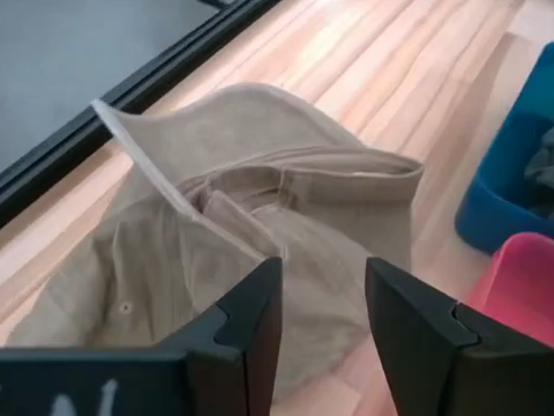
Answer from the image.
Still short of the hat located at 255,247 after the jaws advance 19 cm straight ahead? (Y/N)
Answer:
N
Sideways distance, fingertips to the hat located at 255,247? Roughly is fine.
Answer:
left: 3 cm
